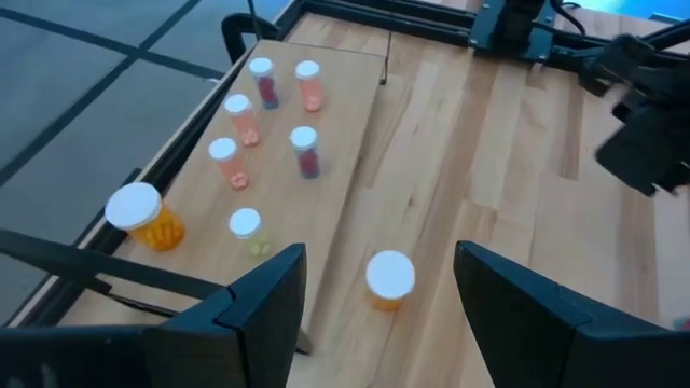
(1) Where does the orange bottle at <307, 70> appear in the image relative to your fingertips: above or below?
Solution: above
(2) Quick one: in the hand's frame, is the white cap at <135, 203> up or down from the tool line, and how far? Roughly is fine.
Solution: 5cm down
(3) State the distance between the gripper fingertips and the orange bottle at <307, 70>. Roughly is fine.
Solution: 34cm
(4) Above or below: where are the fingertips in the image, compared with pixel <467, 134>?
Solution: below
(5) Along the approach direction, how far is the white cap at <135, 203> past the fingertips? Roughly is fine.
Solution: 19cm
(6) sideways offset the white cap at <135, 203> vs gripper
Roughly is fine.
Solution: 20cm left
